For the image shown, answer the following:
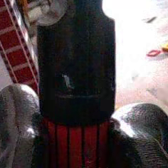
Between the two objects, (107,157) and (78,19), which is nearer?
(78,19)

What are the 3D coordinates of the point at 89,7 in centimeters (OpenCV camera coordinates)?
(0.1, -1.8, 7.1)

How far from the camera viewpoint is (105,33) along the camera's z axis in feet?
0.24

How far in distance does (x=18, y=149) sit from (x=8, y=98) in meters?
0.04

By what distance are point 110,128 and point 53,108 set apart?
20 mm

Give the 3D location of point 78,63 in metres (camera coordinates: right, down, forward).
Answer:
(-0.002, -0.005, 0.074)

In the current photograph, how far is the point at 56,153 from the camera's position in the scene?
8.7 cm

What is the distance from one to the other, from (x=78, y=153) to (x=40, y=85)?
0.075ft

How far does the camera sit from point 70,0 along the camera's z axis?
7.0 centimetres

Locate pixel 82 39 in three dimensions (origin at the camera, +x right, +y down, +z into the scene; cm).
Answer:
(-0.1, -1.1, 7.2)

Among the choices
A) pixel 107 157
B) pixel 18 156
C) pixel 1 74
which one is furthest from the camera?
pixel 1 74

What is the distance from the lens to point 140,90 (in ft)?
5.09

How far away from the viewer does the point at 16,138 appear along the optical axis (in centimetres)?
7.5

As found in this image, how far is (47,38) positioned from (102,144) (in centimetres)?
3.5

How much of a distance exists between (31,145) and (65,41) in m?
0.03

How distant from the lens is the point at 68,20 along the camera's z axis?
71 millimetres

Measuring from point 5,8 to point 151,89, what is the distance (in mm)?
1037

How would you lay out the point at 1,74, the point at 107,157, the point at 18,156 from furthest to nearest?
1. the point at 1,74
2. the point at 107,157
3. the point at 18,156

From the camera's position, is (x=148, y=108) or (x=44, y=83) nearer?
(x=44, y=83)

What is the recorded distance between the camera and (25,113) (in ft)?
0.29

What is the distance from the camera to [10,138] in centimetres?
7.7

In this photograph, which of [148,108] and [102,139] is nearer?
[102,139]

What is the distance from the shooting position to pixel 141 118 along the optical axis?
0.329 feet
